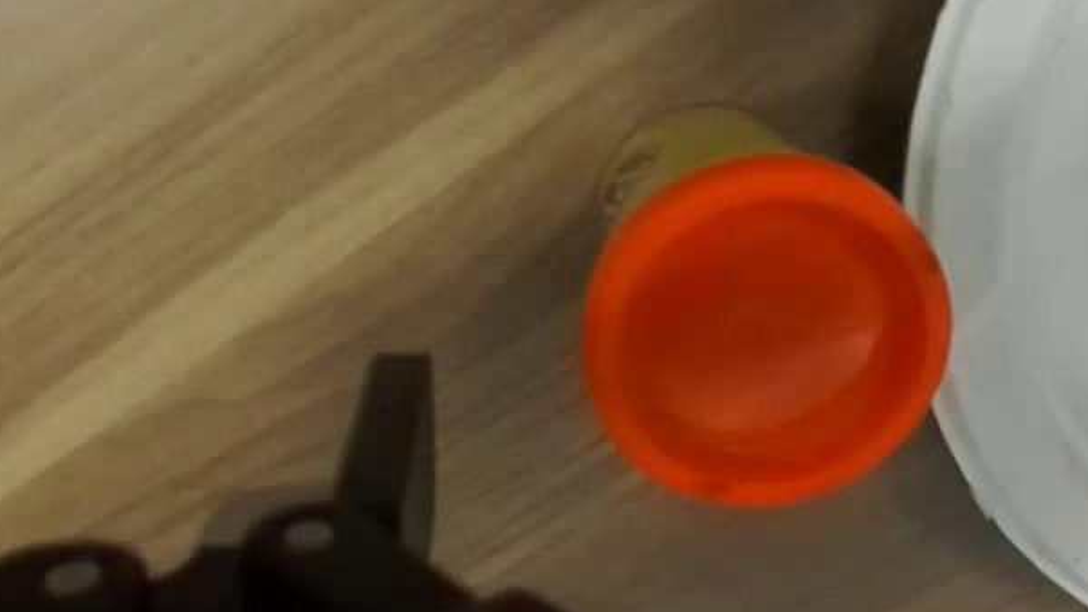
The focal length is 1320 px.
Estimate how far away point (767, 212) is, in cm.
17.7
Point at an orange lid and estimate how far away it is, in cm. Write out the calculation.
Pixel: (764, 304)
Edge pixels: (591, 388), (940, 272)
Span in pixels = √((940 - 591)² + (388 - 272)²) = 368 px
True span ≈ 5.0 cm
Distance from the camera = focal length × true span / span in pixels = 1320 × 5.0 / 368 = 17.9 cm
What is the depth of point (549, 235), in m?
0.232
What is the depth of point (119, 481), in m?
0.245
